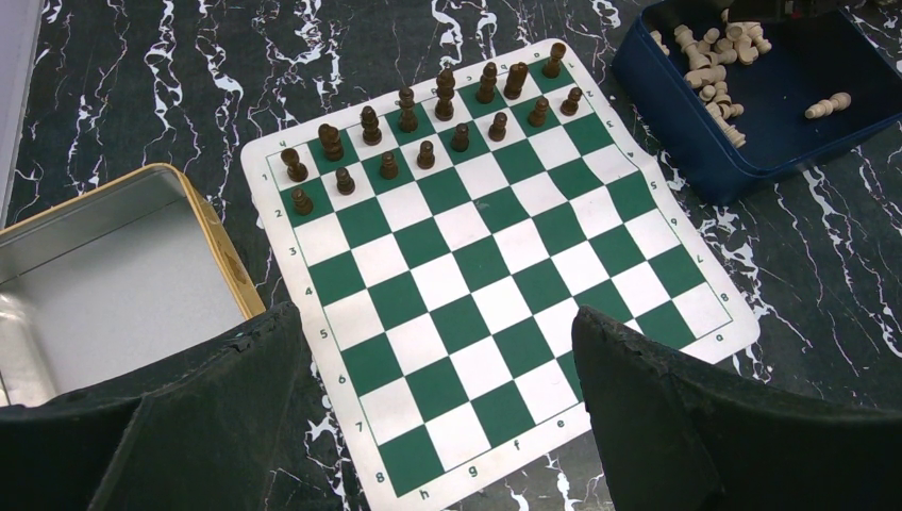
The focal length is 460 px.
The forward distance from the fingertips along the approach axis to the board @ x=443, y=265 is 15 cm.
